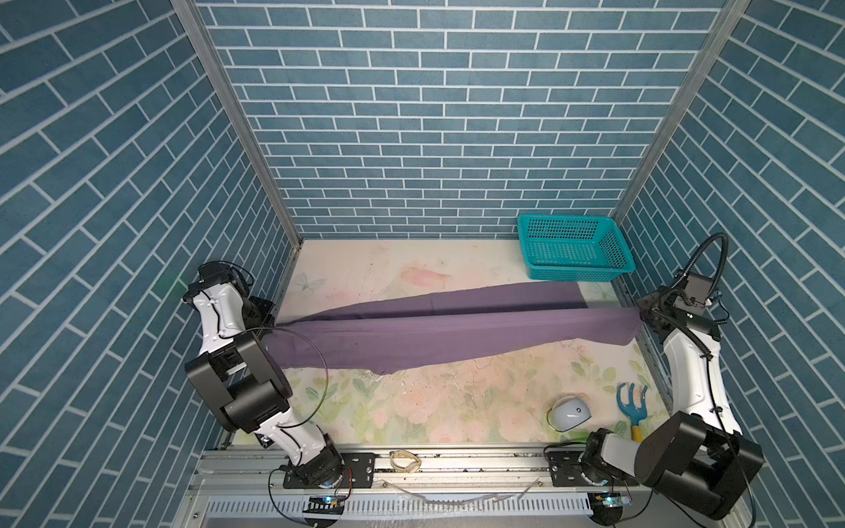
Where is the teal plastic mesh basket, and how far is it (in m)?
(552, 247), 1.225 m
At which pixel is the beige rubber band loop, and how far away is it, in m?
(413, 464), 0.752 m
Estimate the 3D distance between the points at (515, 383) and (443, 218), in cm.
62.0
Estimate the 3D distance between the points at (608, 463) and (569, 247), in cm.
76.8
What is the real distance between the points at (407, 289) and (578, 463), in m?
0.67
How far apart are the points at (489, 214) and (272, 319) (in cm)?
78.1
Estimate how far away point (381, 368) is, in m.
0.90
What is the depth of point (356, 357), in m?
0.91
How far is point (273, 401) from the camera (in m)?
0.48
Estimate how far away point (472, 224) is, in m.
1.22
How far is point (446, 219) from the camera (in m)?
1.19
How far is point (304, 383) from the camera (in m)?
0.90
